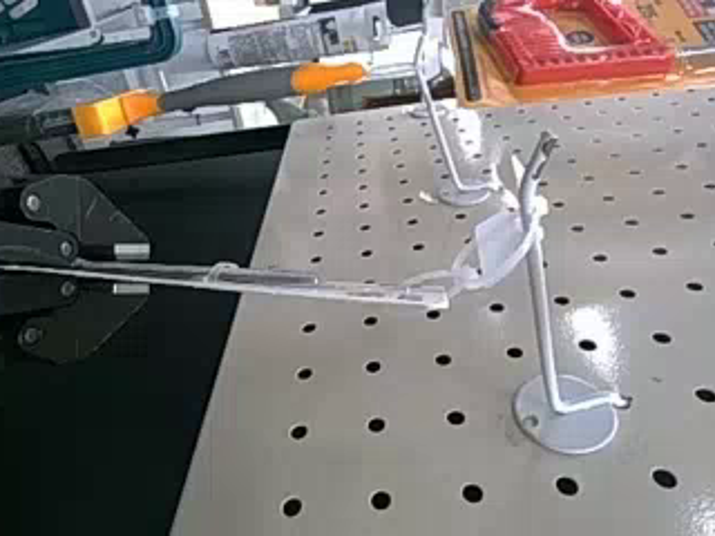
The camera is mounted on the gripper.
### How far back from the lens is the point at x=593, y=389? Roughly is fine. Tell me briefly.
From the lens, the point at x=593, y=389 is about 18 cm away.

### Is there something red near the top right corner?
Yes, there is a bright red object at the top right.

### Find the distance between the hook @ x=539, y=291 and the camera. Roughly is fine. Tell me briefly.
In camera coordinates, the hook @ x=539, y=291 has a depth of 14 cm.

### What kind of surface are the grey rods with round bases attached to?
They are attached to a pale board covered in rows of small round holes.

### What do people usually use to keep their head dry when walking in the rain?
An umbrella

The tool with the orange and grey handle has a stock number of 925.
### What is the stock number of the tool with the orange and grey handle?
Its stock number is 925.

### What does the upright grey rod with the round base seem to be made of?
Metal

